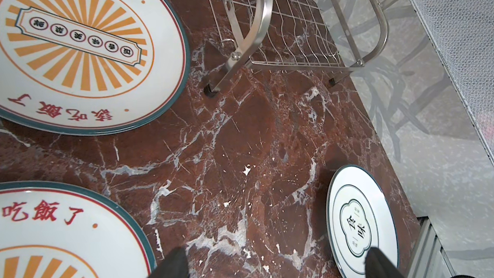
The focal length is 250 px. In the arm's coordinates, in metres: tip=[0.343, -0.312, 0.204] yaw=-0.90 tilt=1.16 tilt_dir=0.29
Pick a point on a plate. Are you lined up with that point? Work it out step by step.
Plate: pixel (51, 34)
Spot straight below the gripper: (134, 277)
Offset right in the image ≈ -0.123 m
Offset up in the image ≈ 0.181 m
Image right, in the arm's axes = (cos(yaw), sin(yaw)) = (cos(-0.90), sin(-0.90)) = (0.622, -0.783)
Image up, in the arm's axes = (-sin(yaw), cos(yaw)) = (0.783, 0.622)
Move = offset right · image right + offset up · image up = -0.123 · (0.622, -0.783) + 0.181 · (0.783, 0.622) = (0.065, 0.209) m
Goal = tip + move = (0.343, -0.312) + (0.065, 0.209) = (0.408, -0.103) m
Distance to move = √(0.065² + 0.209²) = 0.219 m
Lined up (within 0.02 m)? 0.219 ≥ 0.02, so no
